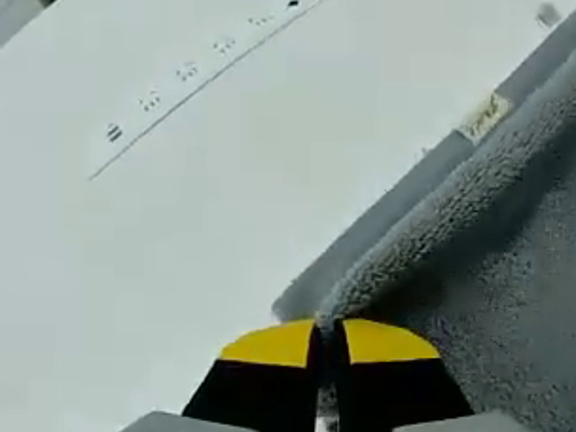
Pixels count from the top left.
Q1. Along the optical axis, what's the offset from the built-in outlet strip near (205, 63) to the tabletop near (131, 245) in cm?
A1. -7.5

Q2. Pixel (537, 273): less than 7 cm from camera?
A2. No.

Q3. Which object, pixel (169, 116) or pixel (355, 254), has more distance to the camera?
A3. pixel (169, 116)

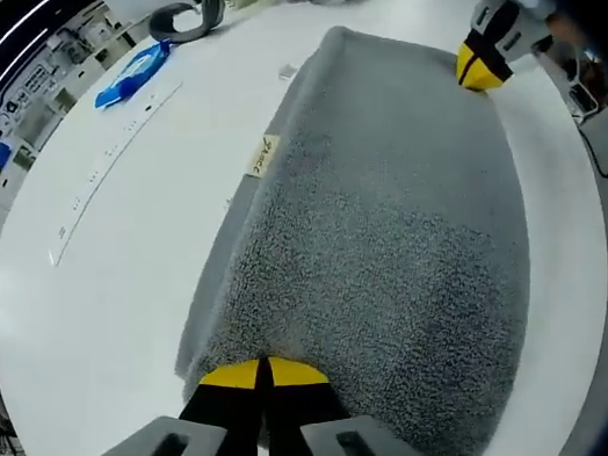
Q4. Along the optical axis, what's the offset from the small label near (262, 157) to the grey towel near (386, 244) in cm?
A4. -4.8

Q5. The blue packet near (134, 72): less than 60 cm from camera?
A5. Yes.

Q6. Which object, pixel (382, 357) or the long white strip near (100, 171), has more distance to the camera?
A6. long white strip near (100, 171)

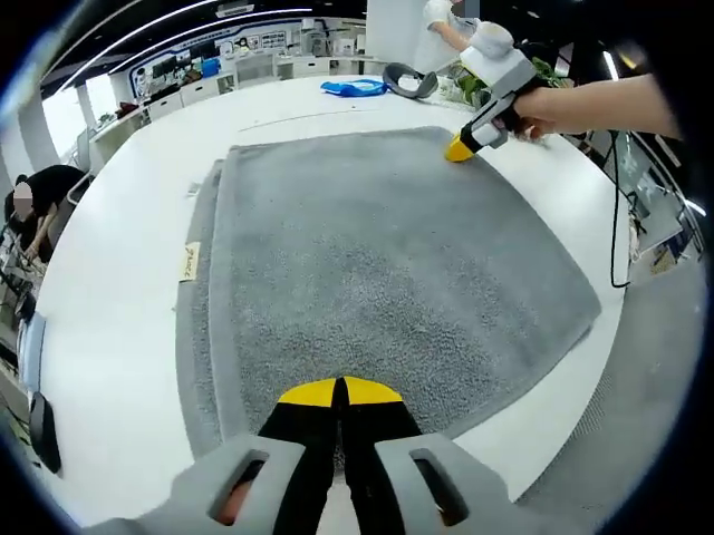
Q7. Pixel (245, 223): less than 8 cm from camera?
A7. No.

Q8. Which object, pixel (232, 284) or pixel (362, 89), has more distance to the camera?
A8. pixel (362, 89)

